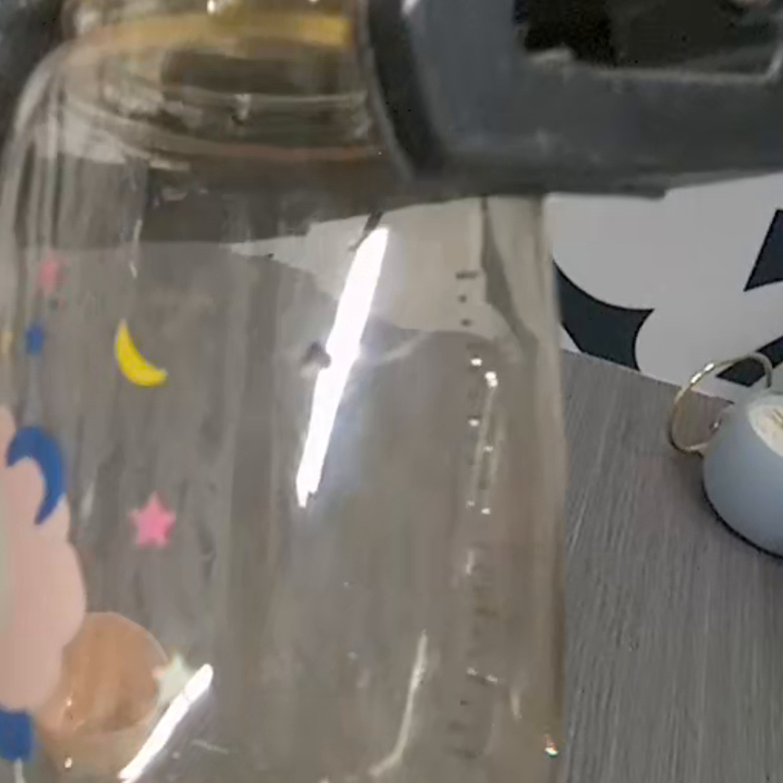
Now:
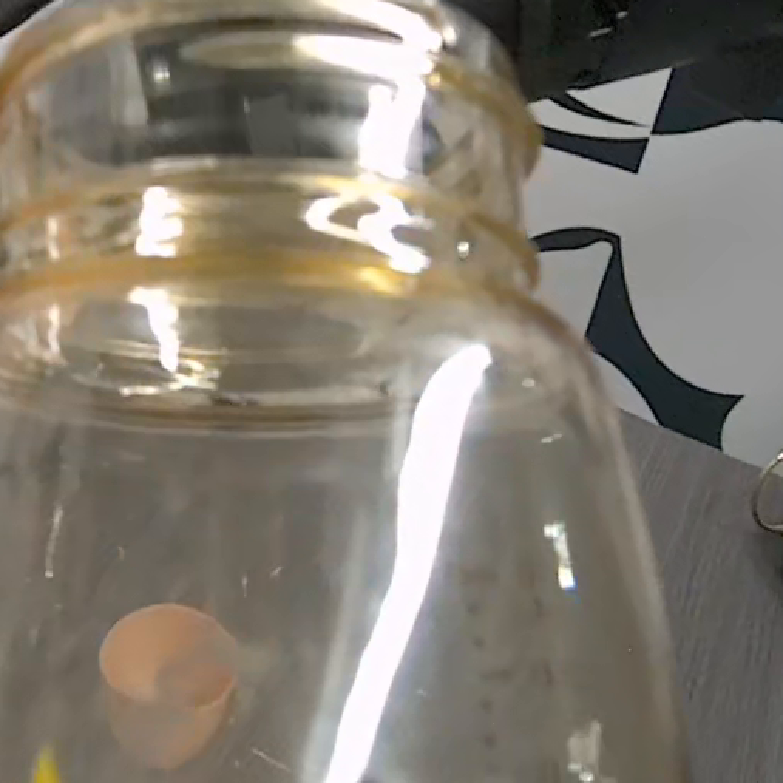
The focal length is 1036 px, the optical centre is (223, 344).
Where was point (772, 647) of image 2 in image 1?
[694, 578]
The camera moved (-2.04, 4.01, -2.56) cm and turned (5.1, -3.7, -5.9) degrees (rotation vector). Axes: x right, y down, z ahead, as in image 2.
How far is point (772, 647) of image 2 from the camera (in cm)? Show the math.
In image 1: (694, 578)
Lens distortion: small, but non-square pixels can throw off triangulation
Estimated depth: about 53.4 cm
